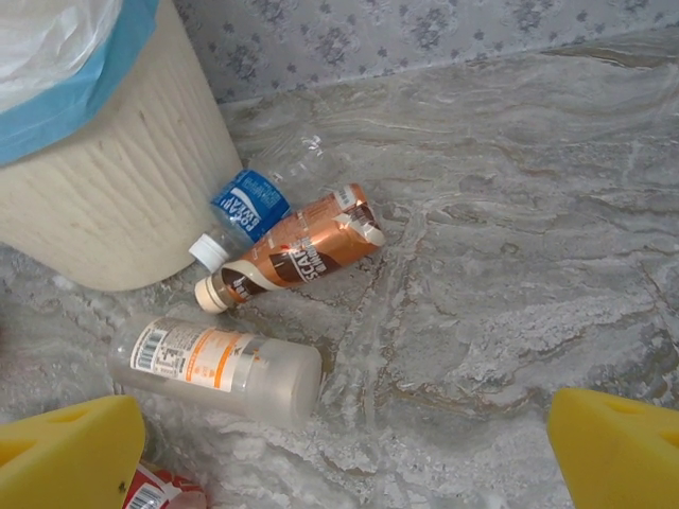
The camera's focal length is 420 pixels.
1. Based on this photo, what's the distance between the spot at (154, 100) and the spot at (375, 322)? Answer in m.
Roughly 0.231 meters
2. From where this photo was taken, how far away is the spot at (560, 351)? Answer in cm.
Roughly 29.6 centimeters
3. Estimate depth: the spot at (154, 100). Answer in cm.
Roughly 28.4 centimeters
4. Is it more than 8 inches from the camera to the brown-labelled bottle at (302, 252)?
Yes
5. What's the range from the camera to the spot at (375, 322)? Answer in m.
Roughly 0.335 meters
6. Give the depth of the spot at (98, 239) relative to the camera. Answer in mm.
Roughly 320 millimeters
